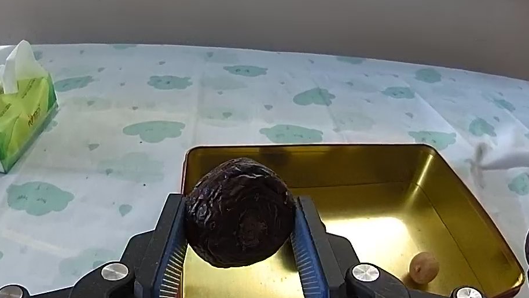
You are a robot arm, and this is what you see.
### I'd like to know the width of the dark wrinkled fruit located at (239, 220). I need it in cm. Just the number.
3.7

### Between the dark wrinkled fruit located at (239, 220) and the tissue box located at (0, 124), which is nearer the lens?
dark wrinkled fruit

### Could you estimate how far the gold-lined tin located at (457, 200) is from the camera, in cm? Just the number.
26.5

